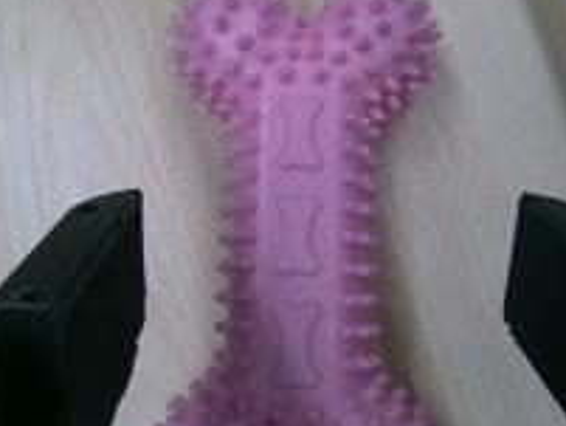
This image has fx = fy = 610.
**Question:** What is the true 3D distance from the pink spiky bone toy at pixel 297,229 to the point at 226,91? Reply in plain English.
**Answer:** The 3D distance between the pink spiky bone toy at pixel 297,229 and the point at 226,91 comes to 3 centimetres.

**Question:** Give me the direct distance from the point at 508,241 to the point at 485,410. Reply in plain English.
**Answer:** Measured point to point, the point at 508,241 and the point at 485,410 are 4 centimetres apart.

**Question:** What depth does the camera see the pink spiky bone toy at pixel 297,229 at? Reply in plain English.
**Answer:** From the lens, the pink spiky bone toy at pixel 297,229 is about 12 centimetres away.

